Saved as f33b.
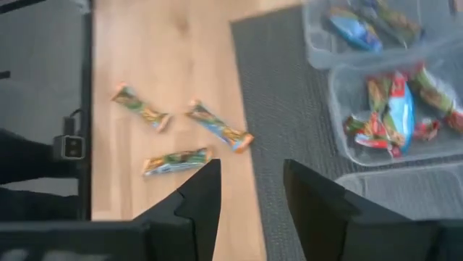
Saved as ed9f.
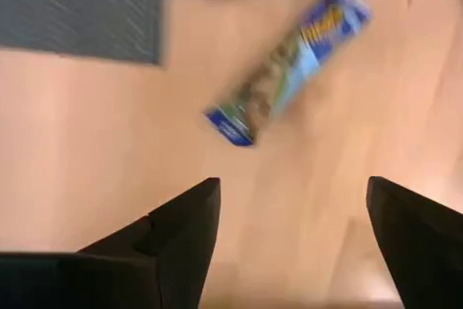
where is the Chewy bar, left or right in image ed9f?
right
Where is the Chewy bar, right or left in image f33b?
left
